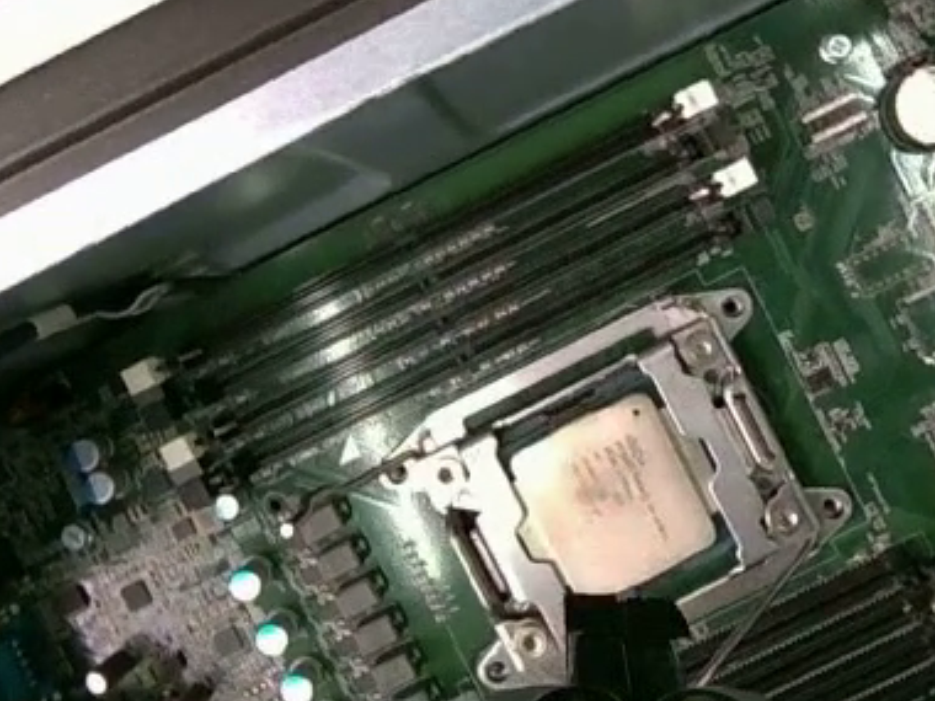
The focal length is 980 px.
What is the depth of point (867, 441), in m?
0.243
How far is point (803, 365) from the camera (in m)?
0.244
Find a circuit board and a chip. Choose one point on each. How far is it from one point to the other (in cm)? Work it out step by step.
Circuit board: at (185, 500), depth ≈ 22.9 cm
Chip: at (616, 512), depth ≈ 23.7 cm
Difference across the image ≈ 10.2 cm
Depth difference = 23.7 - 22.9 = 0.8 cm
Total distance = √(difference across the image² + depth difference²) = √(10.2² + 0.8²) = 10.2 cm
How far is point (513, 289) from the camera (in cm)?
24.4
